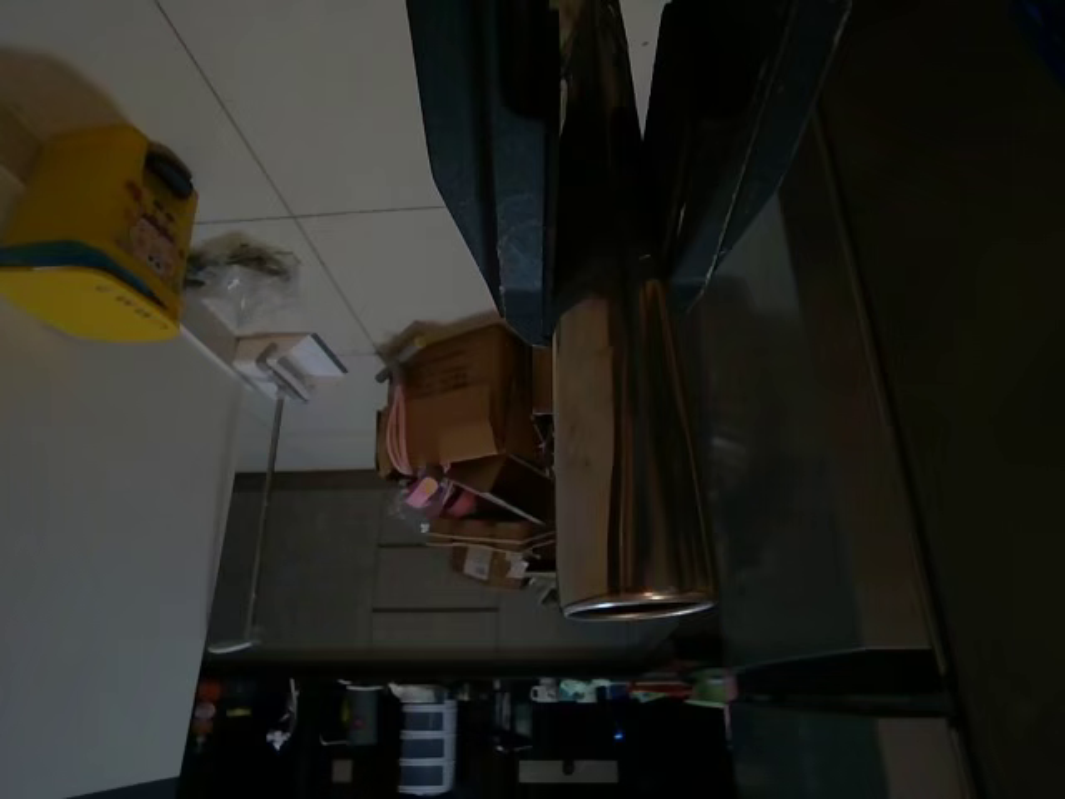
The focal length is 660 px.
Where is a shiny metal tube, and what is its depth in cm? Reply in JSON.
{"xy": [634, 536], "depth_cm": 6.9}
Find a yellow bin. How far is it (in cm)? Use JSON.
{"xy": [94, 245], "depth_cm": 93.2}
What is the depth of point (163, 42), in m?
0.90
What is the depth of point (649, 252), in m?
0.08
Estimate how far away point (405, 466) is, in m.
1.55
